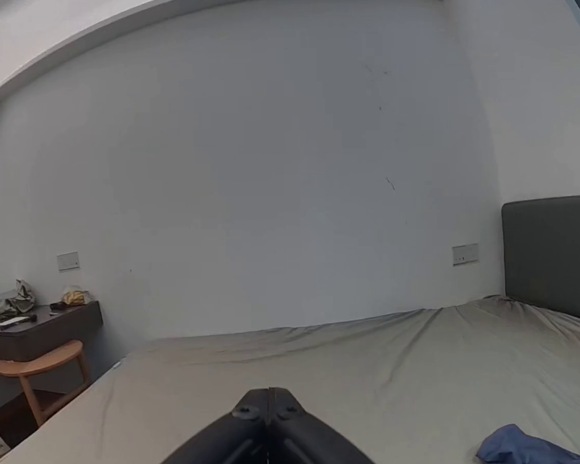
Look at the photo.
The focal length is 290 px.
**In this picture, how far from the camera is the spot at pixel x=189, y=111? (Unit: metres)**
1.380 m.

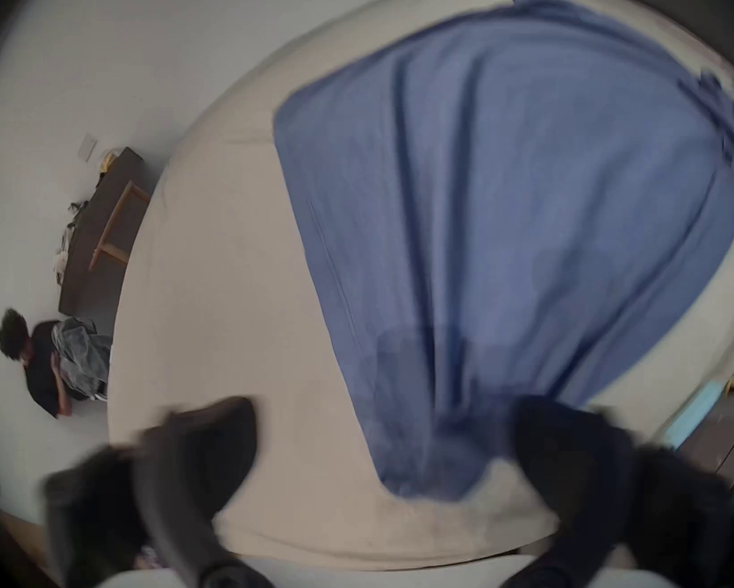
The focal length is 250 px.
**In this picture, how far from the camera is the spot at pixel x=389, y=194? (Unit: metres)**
0.175 m.

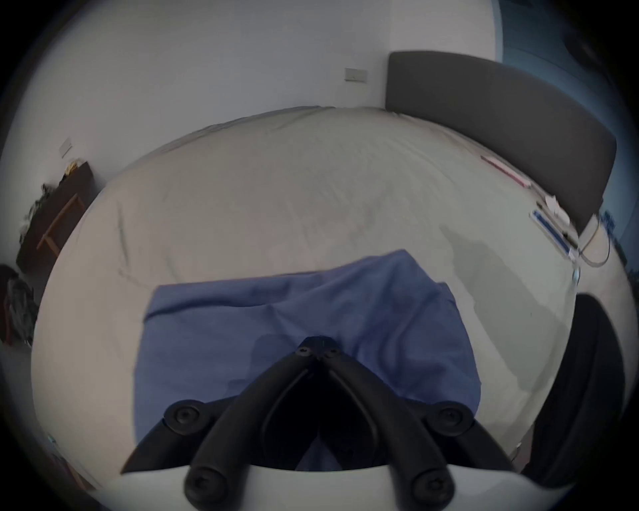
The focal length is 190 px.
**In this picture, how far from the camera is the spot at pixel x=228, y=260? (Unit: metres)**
0.182 m.

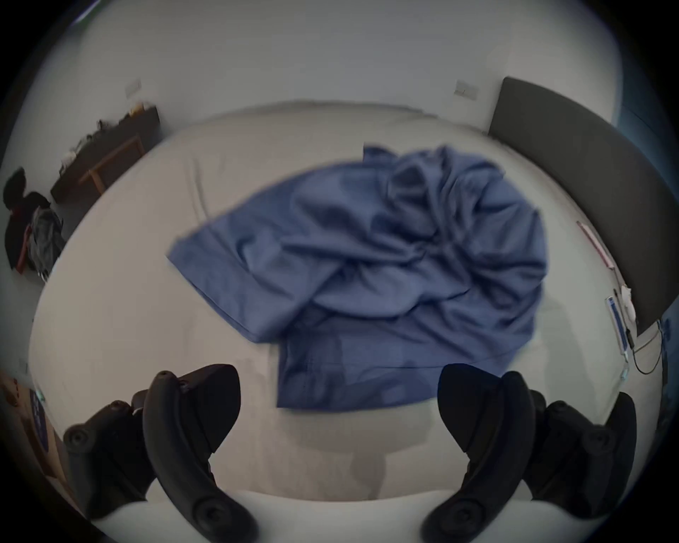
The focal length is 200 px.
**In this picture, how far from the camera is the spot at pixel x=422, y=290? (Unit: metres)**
0.150 m.

